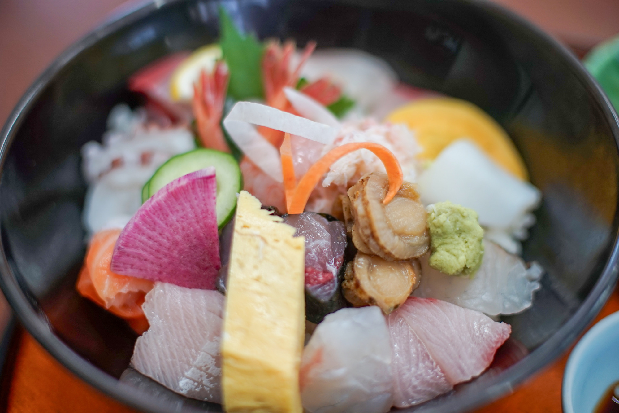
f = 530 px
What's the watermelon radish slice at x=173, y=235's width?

3.7 cm

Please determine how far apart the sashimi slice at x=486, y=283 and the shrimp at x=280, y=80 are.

10.8 cm

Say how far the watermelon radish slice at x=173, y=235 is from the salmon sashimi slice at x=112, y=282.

2.2 cm

